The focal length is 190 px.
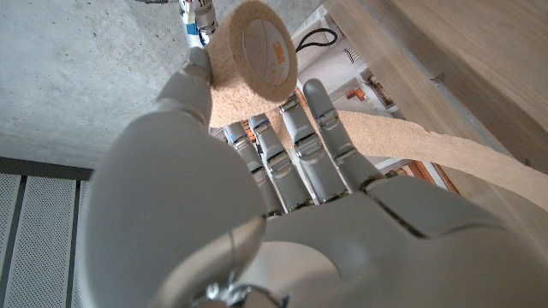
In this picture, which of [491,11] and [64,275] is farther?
[64,275]

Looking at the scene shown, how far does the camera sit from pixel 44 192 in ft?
3.305

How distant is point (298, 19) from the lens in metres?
0.861

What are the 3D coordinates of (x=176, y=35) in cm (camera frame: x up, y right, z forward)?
(44.3, -36.3, 74.5)

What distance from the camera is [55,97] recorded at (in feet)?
2.558

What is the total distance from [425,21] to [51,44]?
1040 millimetres

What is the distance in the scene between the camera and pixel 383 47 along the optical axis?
497 millimetres

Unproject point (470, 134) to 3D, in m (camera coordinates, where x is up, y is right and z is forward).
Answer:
(0.040, 0.363, 0.344)

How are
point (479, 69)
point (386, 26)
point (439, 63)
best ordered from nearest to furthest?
point (479, 69) < point (439, 63) < point (386, 26)

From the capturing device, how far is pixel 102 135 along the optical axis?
40.37 inches

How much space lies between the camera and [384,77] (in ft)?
1.962

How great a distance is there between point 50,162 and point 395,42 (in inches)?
65.00

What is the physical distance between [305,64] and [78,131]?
115.1 centimetres

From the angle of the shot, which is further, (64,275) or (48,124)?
(64,275)

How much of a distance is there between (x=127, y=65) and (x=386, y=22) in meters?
0.911

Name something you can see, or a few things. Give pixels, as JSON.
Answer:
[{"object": "wrap roll", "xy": [258, 53]}]

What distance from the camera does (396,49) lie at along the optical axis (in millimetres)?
439

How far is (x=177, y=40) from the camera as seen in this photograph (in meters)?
0.759
